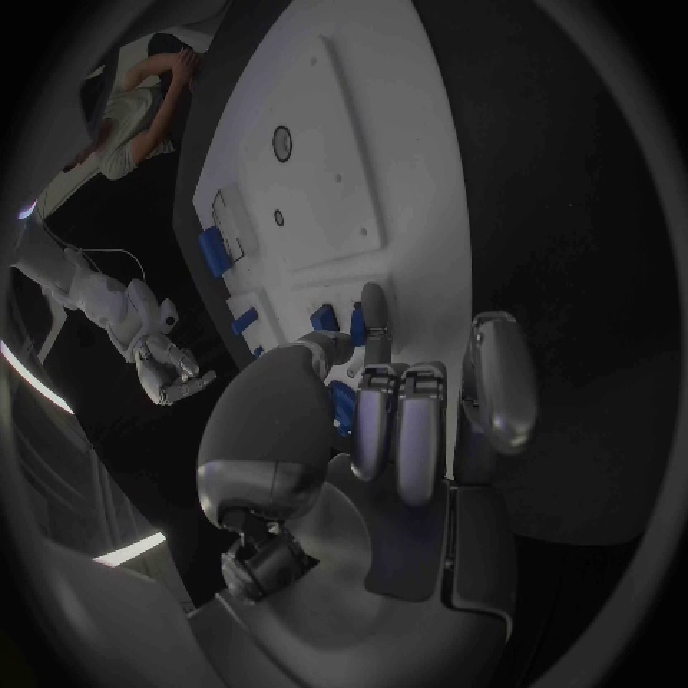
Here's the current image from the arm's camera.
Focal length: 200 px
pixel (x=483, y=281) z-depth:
92 mm
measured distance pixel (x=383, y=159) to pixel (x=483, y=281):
79 mm
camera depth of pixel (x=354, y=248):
122 mm
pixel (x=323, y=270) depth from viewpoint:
159 mm
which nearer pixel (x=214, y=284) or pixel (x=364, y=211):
Pixel (x=364, y=211)
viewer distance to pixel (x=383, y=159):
89 mm
